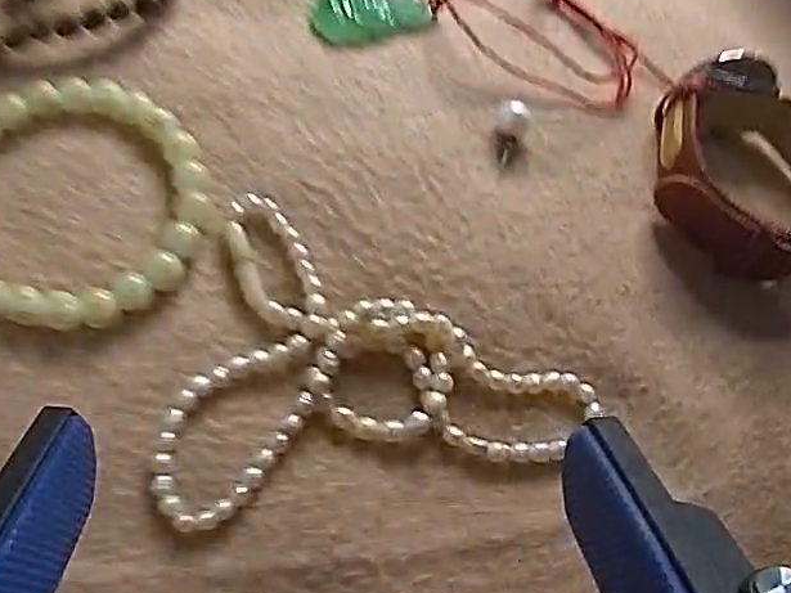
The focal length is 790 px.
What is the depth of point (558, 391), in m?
0.159
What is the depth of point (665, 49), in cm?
21.8
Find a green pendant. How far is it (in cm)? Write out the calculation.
Location: (342, 13)
Endpoints: (309, 16), (434, 16)
Size in pixels = 434 − 309 = 125 px
Real size ≈ 3.3 cm
Distance from the camera = focal length × real size / size in pixels = 790 × 3.3 / 125 = 20.9 cm
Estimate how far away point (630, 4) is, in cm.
22.4
